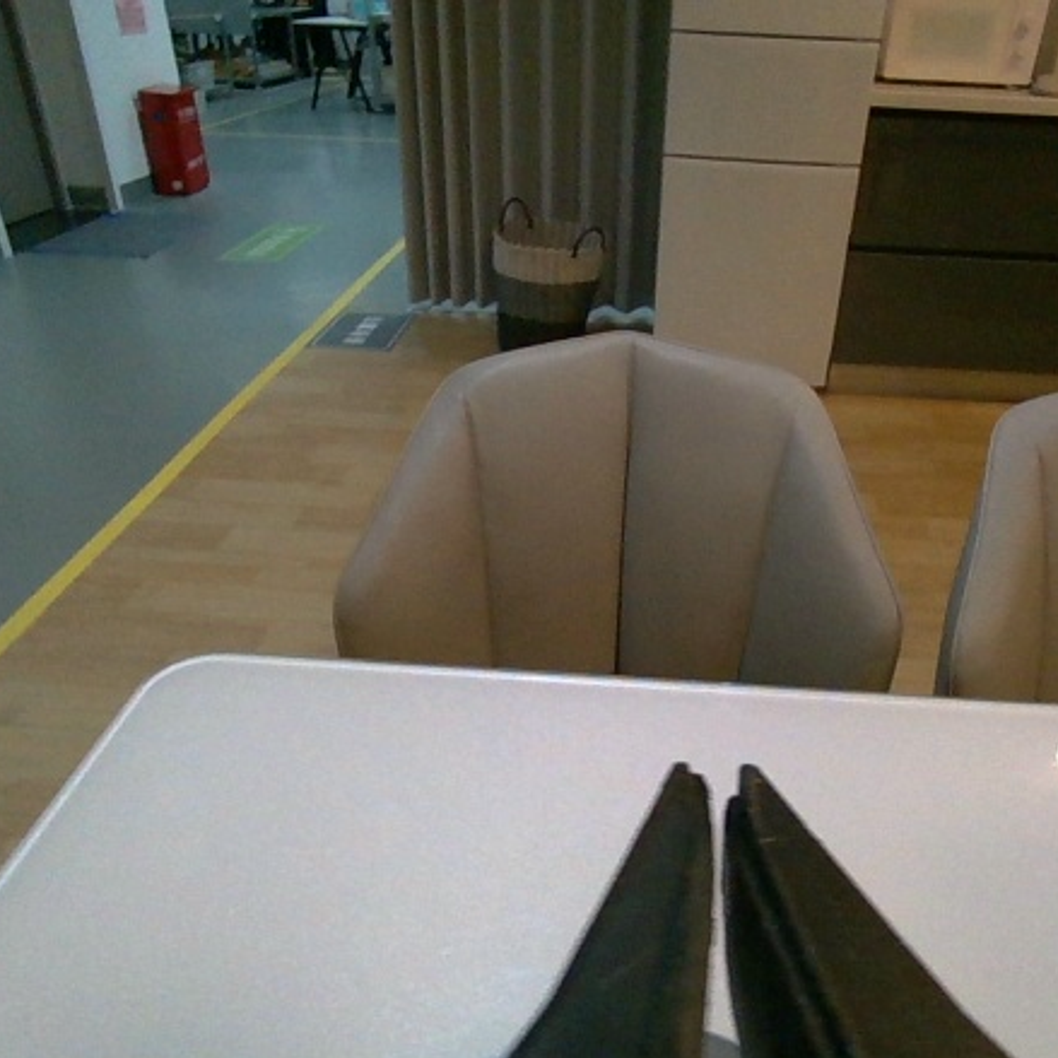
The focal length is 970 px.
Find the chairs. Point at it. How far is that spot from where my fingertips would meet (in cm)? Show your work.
Where the fingertips would meet: pixel (706, 794), depth ≈ 10.2 cm
Chairs: pixel (622, 512), depth ≈ 86.5 cm
Ahead = object depth − fingertip depth = 86.5 − 10.2 = 76.3 cm
Right of the fingertips ≈ -0.9 cm
Down from the fingertips ≈ -9.2 cm
Distance = √(ahead² + right² + down²) = √(76.3² + (-0.9)² + (-9.2)²) = 76.9 cm
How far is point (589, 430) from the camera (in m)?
0.850
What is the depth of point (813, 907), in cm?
7.6
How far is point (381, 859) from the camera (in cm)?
57.8
